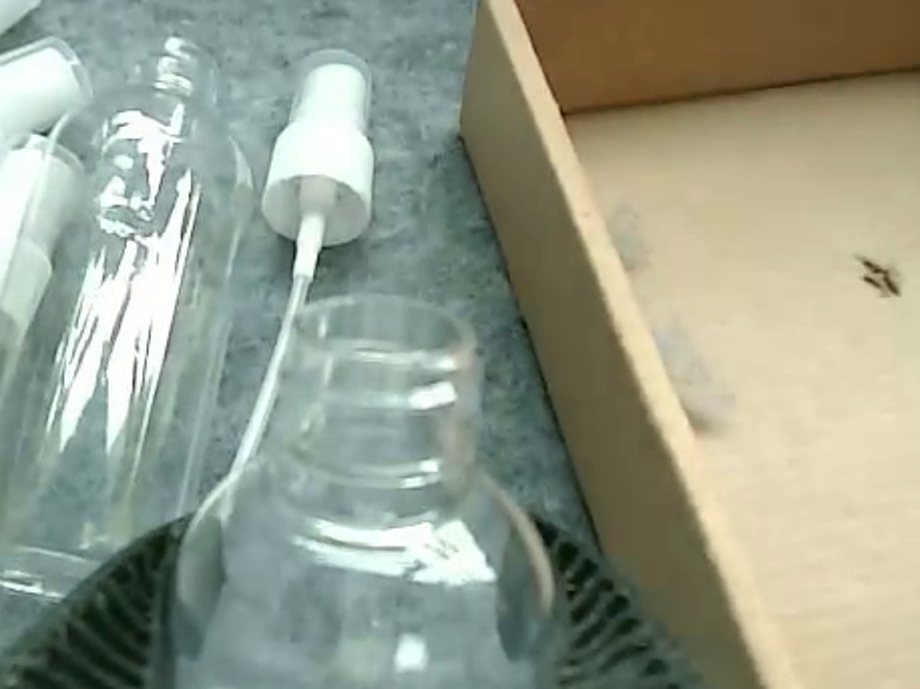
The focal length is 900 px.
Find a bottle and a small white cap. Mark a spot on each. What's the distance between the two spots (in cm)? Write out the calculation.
Bottle: at (83, 420), depth ≈ 18.2 cm
Small white cap: at (324, 159), depth ≈ 18.5 cm
Difference across the image ≈ 7.2 cm
Depth difference = 18.5 - 18.2 = 0.3 cm
Total distance = √(difference across the image² + depth difference²) = √(7.2² + 0.3²) = 7.2 cm
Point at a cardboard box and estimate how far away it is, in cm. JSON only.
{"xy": [748, 101], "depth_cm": 22.2}
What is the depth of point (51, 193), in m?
0.190
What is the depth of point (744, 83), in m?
0.221
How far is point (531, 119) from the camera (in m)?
0.166
